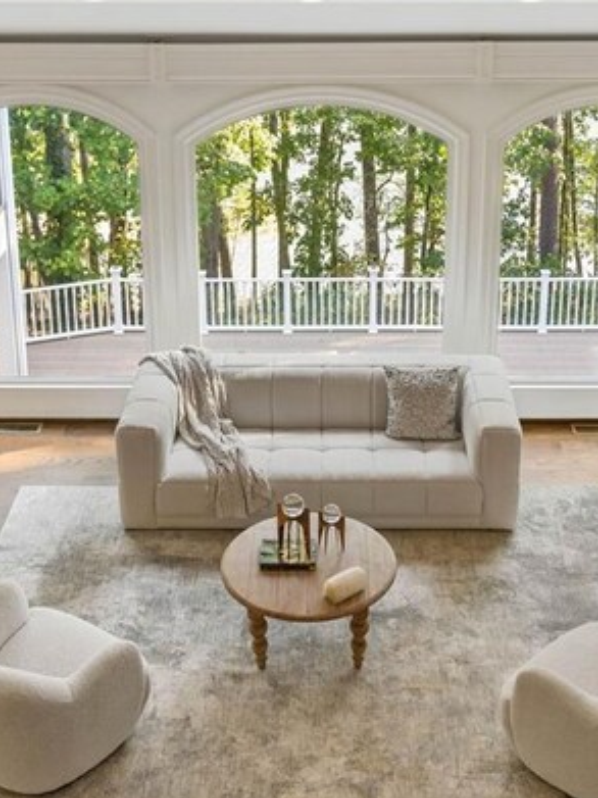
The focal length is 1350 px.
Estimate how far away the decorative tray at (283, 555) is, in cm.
586.7
